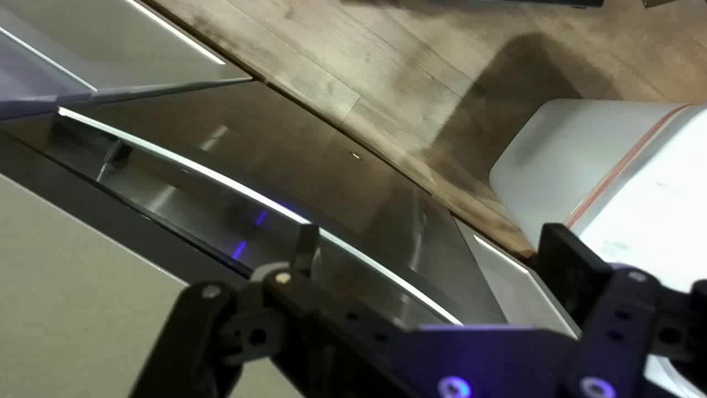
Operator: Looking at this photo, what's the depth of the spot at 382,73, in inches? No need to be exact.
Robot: Maybe 41 inches.
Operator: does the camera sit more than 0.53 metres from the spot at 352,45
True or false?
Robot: True.
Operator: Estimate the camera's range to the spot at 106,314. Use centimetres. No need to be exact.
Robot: 26 centimetres or so.
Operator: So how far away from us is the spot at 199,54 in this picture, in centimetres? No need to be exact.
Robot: Its depth is about 87 centimetres.
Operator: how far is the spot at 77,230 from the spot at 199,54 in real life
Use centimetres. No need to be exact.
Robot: approx 72 centimetres
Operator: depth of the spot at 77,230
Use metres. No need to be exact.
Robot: Around 0.25 metres.
